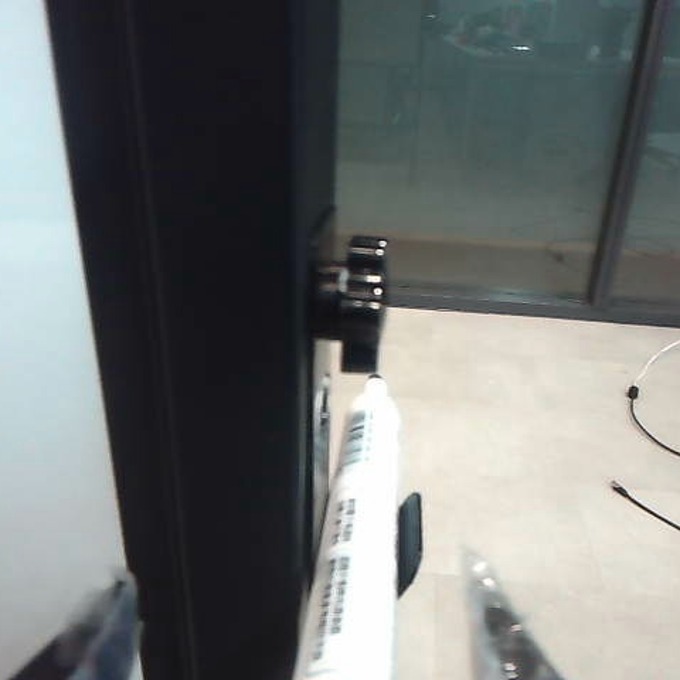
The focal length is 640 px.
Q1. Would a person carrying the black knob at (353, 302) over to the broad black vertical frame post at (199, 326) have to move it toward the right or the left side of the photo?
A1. left

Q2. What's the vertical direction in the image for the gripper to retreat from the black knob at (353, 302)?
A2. down

